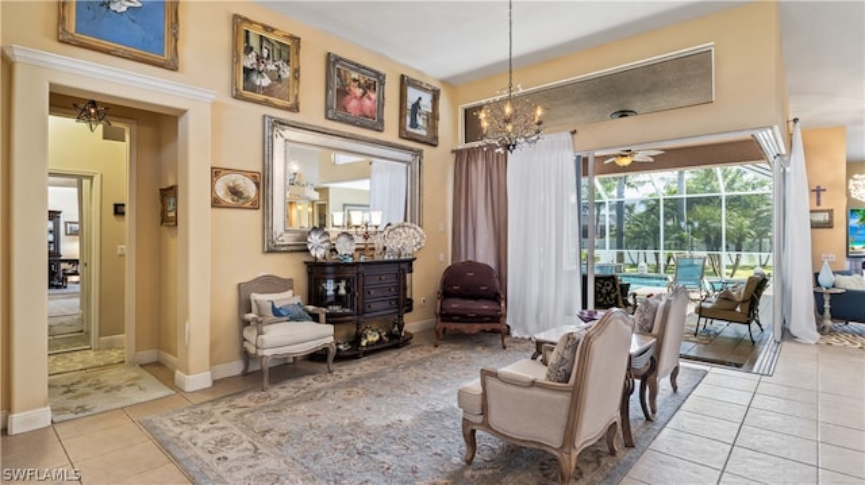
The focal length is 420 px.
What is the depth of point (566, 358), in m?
2.26
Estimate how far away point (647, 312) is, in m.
3.25
